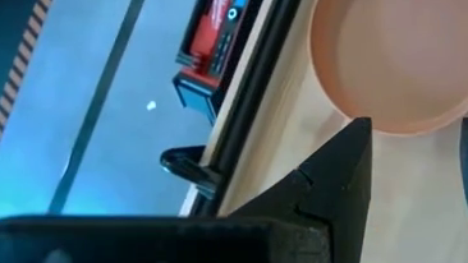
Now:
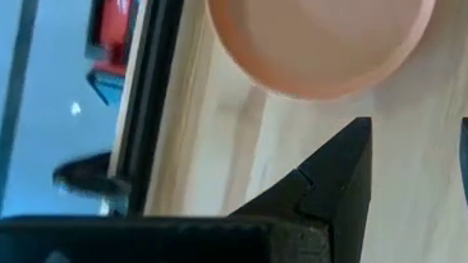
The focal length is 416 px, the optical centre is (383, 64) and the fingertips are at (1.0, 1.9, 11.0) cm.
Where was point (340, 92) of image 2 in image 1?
[405, 130]
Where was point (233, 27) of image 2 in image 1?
[326, 60]
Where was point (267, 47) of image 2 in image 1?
[351, 81]
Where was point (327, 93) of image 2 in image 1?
[394, 129]
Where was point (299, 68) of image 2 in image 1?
[375, 102]
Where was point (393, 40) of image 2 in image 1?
[460, 91]
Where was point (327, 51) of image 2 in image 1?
[401, 92]
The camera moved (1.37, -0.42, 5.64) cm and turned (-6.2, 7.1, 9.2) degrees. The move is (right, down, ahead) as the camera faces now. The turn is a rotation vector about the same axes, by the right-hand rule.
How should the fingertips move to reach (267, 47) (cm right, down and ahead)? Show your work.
In image 1: (351, 81)
Lens distortion: small
With the camera's turn undone = (351, 81) rotated by (6.2, -7.1, -9.2) degrees = (298, 45)
Shift in x = 298 - 267 = 31 px
Pixels from centre = 298 - 383 = -85 px
Depth = (focal length * move right - pixels from centre * move ahead) / shift = (416 * 1.37 - (-85) * 5.64) / 31 = (569.92 - (-479.4)) / 31 = 1049.32 / 31 = 33.8 cm
Right of the camera = (x - centre x) * depth / focal length = (267 - 383) * 33.8 / 416 = -9.4 cm
Down from the camera = (y - centre y) * depth / focal length = (47 - 64) * 33.8 / 416 = -1.4 cm
From the fingertips = (right, down, depth) - fingertips = (-9.4, -1.4, 33.8) - (1.0, 1.9, 11.0) = (-10.4, -3.3, 22.8) cm
Would closing now pinch that exact spot? no
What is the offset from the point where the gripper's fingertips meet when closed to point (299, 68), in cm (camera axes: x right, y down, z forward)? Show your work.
In image 1: (375, 102)
Lens distortion: small
With the camera's turn undone = (375, 102) rotated by (6.2, -7.1, -9.2) degrees = (326, 62)
Shift in x = 326 - 299 = 27 px
Pixels from centre = 326 - 383 = -57 px
Depth = (focal length * move right - pixels from centre * move ahead) / shift = (416 * 1.37 - (-57) * 5.64) / 27 = (569.92 - (-321.48)) / 27 = 891.4 / 27 = 33.0 cm
Right of the camera = (x - centre x) * depth / focal length = (299 - 383) * 33.0 / 416 = -6.7 cm
Down from the camera = (y - centre y) * depth / focal length = (68 - 64) * 33.0 / 416 = 0.3 cm
From the fingertips = (right, down, depth) - fingertips = (-6.7, 0.3, 33.0) - (1.0, 1.9, 11.0) = (-7.7, -1.6, 22.0) cm
Would closing now pinch that exact spot? no
